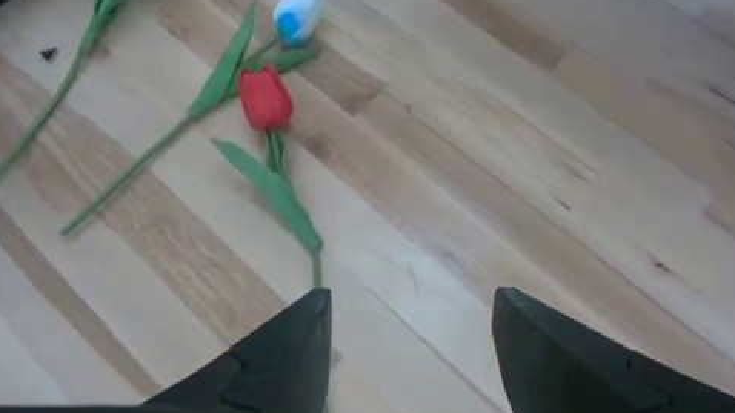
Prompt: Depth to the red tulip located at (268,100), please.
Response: 350 mm

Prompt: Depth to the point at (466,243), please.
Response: 344 mm

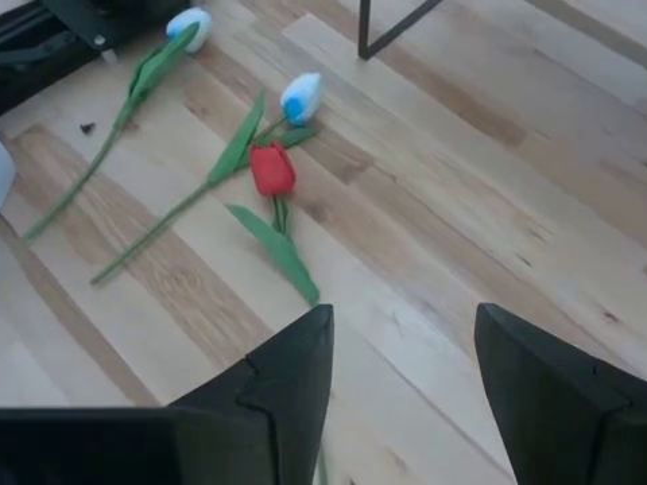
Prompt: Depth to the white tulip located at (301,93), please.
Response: 396 mm

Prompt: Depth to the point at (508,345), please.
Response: 83 mm

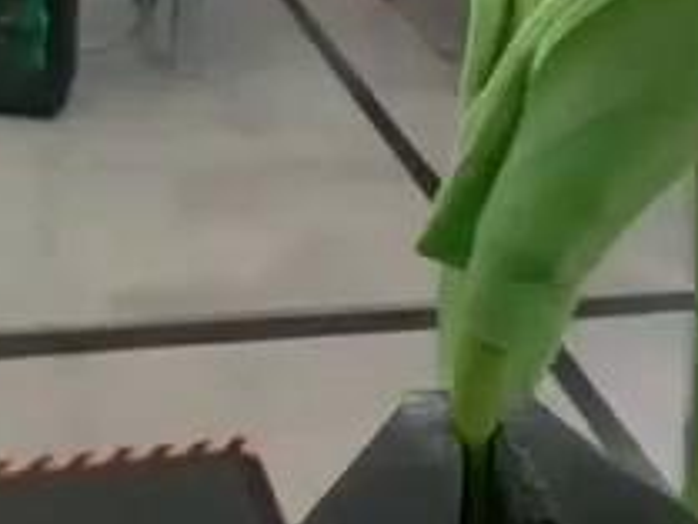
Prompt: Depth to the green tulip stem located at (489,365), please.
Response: 99 mm

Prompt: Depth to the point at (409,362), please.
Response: 2144 mm

